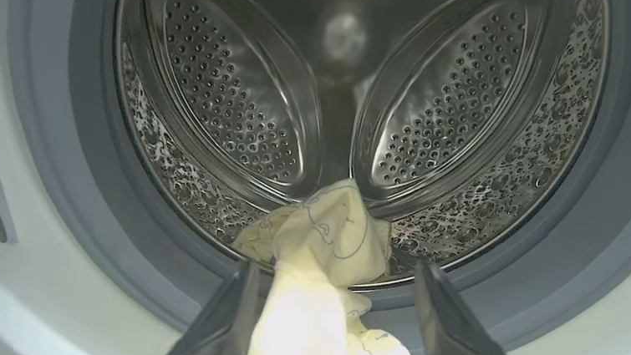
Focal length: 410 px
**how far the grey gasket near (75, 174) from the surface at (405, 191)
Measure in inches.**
The distance is about 18.9 in.

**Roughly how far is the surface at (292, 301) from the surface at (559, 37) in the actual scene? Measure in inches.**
Best guess: 18.5 in.

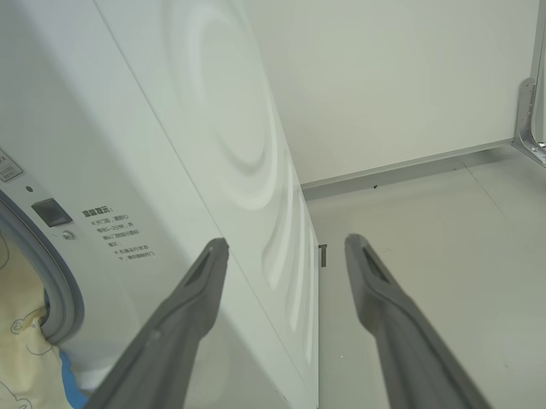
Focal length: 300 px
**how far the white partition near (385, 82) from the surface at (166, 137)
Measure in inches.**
The distance is about 25.9 in.

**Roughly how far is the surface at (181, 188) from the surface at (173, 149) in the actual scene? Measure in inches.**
Best guess: 1.2 in.

